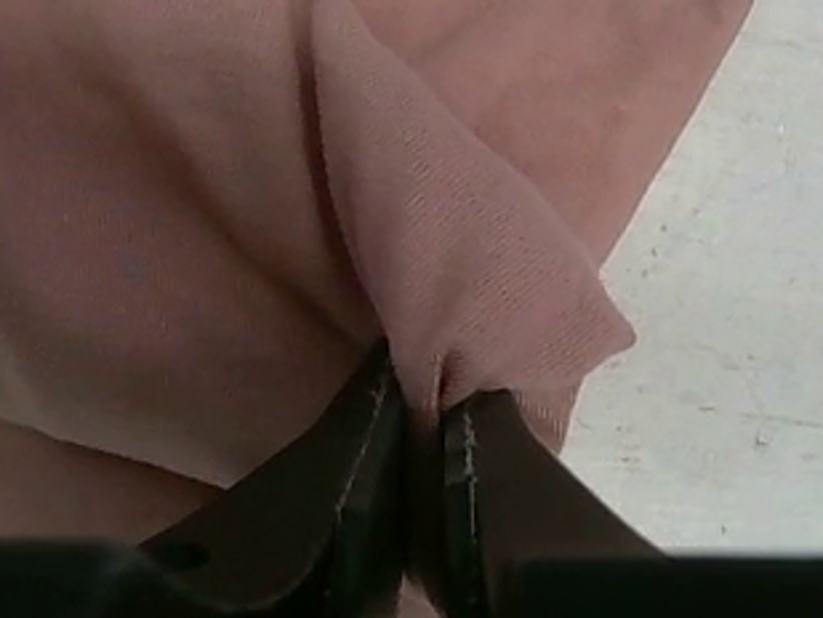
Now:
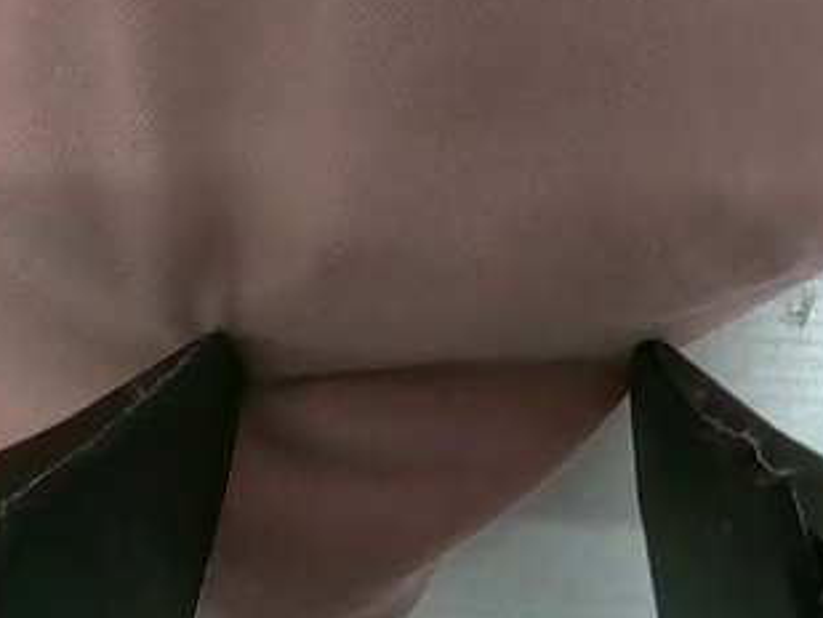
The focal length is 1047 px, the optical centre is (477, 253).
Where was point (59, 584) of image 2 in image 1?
on the gripper
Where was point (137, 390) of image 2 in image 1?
on the gripper
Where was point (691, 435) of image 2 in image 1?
on the gripper
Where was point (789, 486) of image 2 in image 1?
on the gripper
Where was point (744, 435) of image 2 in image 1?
on the gripper
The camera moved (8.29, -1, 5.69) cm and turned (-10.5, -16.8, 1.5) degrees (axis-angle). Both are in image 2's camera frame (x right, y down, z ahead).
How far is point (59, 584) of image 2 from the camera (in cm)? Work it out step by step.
Same point in image 1: it moves with the camera, so can't triangulate
Depth by eye ~ 8.6 cm
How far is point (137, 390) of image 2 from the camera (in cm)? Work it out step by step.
Same point in image 1: it moves with the camera, so can't triangulate
Depth by eye ~ 12.1 cm
